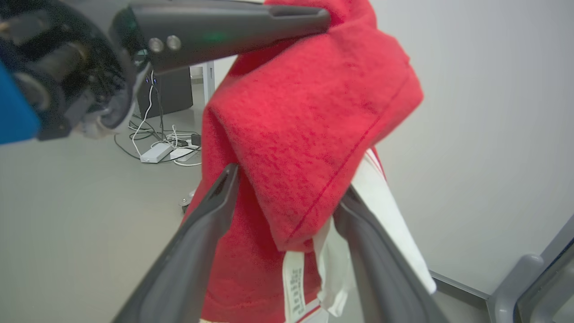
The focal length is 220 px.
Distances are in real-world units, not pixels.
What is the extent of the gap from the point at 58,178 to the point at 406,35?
4.629 ft

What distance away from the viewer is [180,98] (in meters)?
1.98

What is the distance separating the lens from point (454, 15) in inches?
15.59

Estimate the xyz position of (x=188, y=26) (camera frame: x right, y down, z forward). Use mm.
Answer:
(-33, -46, 74)

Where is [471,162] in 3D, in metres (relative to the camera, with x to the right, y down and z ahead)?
(0.402, 0.008, 0.462)

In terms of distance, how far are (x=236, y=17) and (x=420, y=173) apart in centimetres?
56.9

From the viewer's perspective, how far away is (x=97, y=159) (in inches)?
43.85

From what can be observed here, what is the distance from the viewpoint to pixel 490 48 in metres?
0.39

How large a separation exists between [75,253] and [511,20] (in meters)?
1.20

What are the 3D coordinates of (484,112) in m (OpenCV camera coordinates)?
(0.398, -0.093, 0.423)

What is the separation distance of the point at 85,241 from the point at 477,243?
111.8cm

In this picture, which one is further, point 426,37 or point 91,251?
point 91,251

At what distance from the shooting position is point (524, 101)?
38.5 cm

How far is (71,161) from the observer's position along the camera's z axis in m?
1.08

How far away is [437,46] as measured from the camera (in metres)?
0.43

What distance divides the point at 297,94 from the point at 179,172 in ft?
3.64

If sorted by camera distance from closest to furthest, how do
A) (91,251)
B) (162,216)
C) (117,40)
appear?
(117,40) < (91,251) < (162,216)

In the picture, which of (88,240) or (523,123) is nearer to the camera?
(523,123)

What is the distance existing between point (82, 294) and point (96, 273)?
62 millimetres

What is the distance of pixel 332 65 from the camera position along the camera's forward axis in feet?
0.30

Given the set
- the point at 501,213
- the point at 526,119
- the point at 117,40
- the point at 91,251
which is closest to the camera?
the point at 117,40

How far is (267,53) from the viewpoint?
0.10 m

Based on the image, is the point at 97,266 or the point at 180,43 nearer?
the point at 180,43
